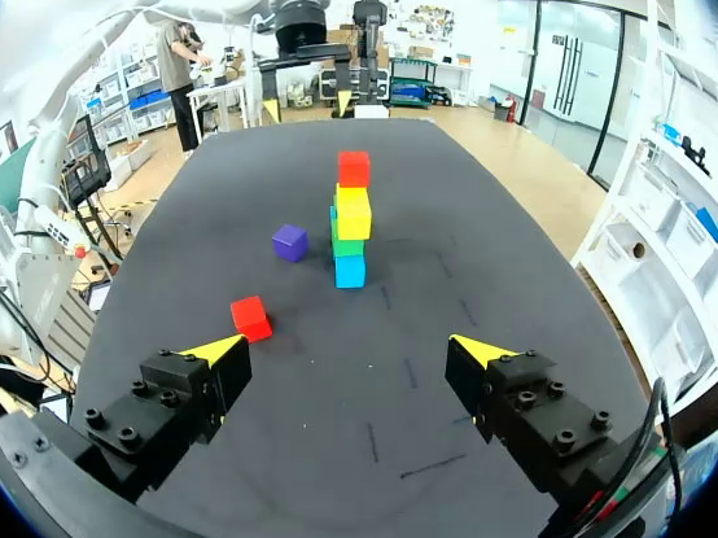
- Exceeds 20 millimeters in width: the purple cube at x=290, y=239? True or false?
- true
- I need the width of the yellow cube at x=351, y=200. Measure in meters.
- approximately 0.031 meters
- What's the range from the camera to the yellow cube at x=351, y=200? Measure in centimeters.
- approximately 26.5 centimeters
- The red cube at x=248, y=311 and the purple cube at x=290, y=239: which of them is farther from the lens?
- the purple cube
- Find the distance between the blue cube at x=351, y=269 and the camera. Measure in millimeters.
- approximately 287 millimeters
